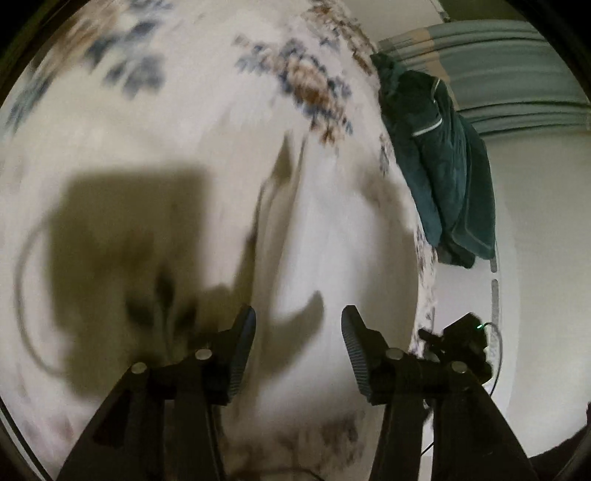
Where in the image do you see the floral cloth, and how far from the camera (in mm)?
(303, 81), 252 mm

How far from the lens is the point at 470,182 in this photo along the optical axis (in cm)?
59.6

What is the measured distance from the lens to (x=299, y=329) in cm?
16.4

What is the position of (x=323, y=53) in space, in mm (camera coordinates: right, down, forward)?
(47, -346, 293)

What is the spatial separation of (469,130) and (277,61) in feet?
2.70

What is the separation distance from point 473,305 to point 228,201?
100.8 cm

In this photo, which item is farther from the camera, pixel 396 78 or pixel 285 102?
pixel 396 78

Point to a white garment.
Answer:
(332, 237)

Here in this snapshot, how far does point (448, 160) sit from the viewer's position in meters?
0.49

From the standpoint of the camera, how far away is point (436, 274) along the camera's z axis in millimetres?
864

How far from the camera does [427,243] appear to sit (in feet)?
2.15

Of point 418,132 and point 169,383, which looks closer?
point 169,383

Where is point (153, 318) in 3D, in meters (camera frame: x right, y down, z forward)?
(-0.081, 0.039, 0.106)

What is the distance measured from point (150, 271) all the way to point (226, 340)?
0.06 metres

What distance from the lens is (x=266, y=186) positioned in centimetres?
18.7

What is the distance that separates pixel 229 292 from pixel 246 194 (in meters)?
0.08

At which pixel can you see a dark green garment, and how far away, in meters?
(443, 159), 0.484 meters

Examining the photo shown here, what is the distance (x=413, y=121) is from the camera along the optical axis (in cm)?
43.1

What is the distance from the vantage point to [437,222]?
0.62 metres

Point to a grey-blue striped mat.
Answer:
(499, 48)
